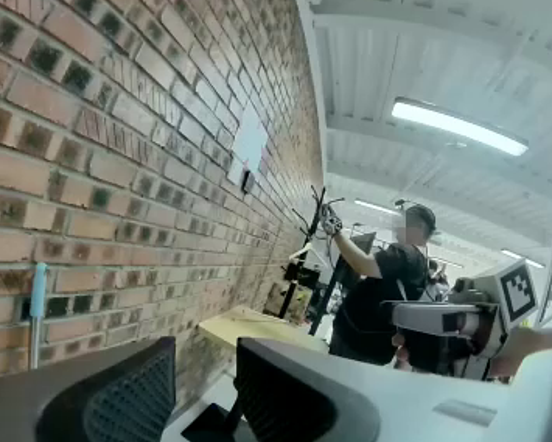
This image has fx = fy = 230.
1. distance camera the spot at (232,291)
128.6 cm
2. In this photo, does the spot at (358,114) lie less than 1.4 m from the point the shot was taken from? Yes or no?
No
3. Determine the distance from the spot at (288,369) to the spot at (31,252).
43.8 cm
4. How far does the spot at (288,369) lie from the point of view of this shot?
7.2 cm
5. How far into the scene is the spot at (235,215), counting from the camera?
102.3 cm
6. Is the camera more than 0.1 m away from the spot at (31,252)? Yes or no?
Yes
